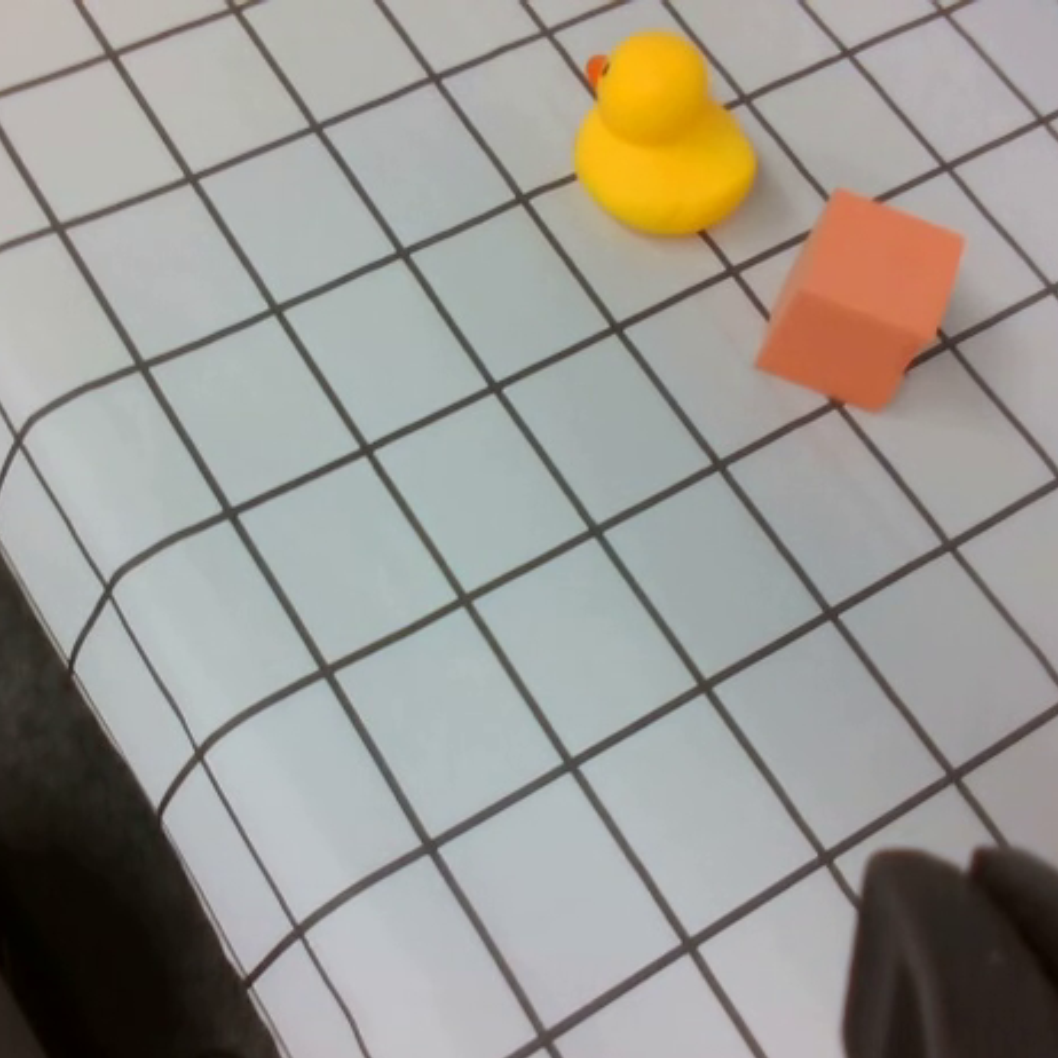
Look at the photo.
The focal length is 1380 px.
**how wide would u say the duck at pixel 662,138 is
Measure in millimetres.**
42 millimetres

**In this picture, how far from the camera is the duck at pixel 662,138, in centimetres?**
37.8 centimetres

